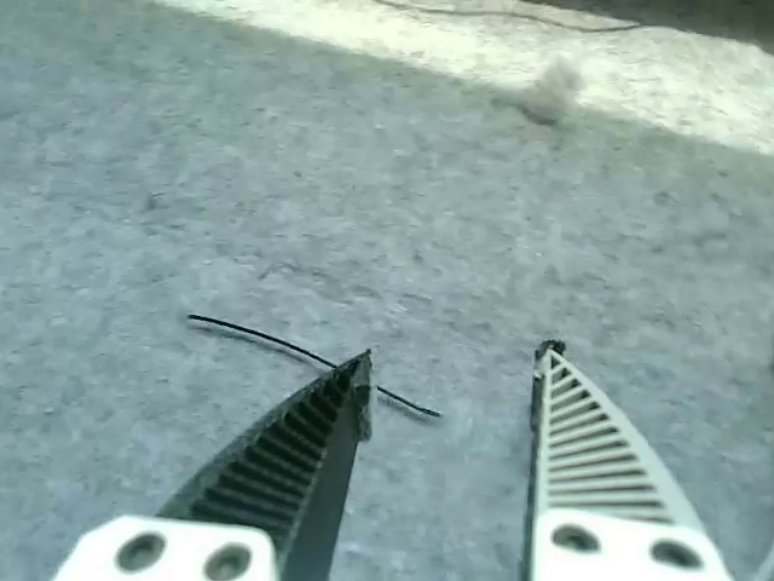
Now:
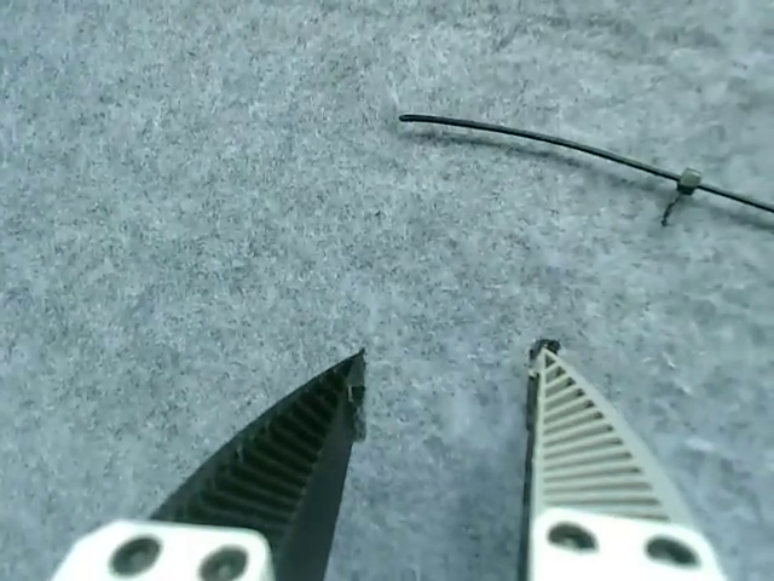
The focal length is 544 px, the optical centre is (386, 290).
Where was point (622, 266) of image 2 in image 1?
hidden
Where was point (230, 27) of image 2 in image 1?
[72, 231]
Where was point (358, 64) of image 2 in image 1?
[165, 274]
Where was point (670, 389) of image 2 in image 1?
hidden
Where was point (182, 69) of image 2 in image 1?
[25, 255]
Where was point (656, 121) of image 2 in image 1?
[345, 338]
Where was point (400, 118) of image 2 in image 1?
[189, 315]
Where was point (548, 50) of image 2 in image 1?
[289, 285]
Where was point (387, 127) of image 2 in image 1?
[179, 320]
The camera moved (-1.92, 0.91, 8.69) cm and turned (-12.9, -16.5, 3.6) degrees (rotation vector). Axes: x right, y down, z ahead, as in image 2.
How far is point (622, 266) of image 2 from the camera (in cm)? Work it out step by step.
Same point in image 1: hidden, so can't triangulate
Estimated depth ≈ 13.3 cm
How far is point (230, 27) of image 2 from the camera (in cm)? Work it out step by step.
Same point in image 1: (72, 231)
Lens distortion: small
Corrected for the turn = (72, 231) rotated by (12.9, 16.5, -3.6) degrees = (241, 130)
Shift in y = 130 − 27 = 103 px
Pixels from centre = 130 − 290 = -160 px
Depth = (focal length × move down − pixels from centre × move ahead) / shift = (544 × 0.91 − (-160) × 8.69) / 103 = (495.04 − (-1390.4)) / 103 = 1885.44 / 103 = 18.3 cm
